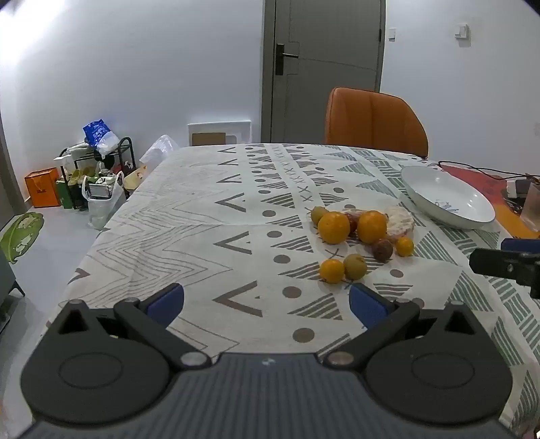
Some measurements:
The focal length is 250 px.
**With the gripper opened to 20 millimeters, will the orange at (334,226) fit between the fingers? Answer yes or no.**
no

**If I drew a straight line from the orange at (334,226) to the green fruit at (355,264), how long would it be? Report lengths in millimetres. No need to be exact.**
58

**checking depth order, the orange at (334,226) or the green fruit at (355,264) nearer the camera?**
green fruit

